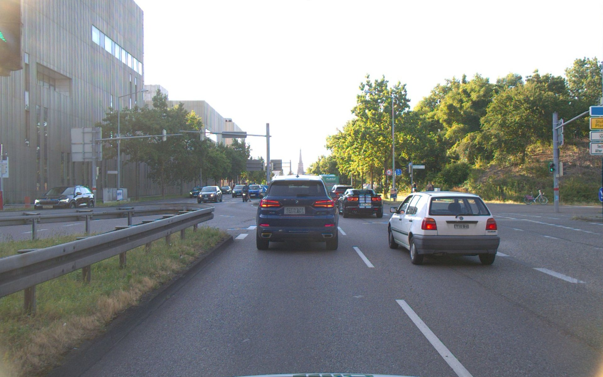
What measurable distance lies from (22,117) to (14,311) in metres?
44.4

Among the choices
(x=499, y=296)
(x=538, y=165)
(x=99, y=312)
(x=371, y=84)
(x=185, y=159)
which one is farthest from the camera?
(x=185, y=159)

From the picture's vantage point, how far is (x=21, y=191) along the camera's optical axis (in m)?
43.3

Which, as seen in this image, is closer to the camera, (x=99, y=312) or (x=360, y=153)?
(x=99, y=312)

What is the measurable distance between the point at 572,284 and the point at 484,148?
2093 inches

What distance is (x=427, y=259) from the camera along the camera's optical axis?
9654 millimetres

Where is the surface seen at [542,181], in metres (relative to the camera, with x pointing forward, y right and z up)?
(45.28, 21.12, 0.33)

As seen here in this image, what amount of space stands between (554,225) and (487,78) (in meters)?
47.7

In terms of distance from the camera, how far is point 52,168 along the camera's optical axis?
1924 inches

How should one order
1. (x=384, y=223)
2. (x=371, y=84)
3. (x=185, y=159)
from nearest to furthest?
(x=384, y=223) < (x=371, y=84) < (x=185, y=159)

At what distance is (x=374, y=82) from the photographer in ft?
181

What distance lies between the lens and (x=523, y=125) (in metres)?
47.1

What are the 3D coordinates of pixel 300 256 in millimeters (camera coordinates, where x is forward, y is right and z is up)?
(11383, -126, -1517)

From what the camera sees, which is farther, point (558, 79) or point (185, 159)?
point (185, 159)

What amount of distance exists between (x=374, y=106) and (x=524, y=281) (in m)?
44.1

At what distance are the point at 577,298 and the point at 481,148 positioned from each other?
54.1 meters

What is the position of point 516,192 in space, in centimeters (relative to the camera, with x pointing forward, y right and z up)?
(4456, 1849, -58)

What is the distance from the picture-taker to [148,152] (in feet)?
183

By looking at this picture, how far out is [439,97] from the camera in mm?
73826

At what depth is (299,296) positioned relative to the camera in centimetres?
736

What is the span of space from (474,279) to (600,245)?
273 inches

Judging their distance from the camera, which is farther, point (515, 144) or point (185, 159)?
point (185, 159)

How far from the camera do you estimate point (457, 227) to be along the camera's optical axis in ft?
30.8
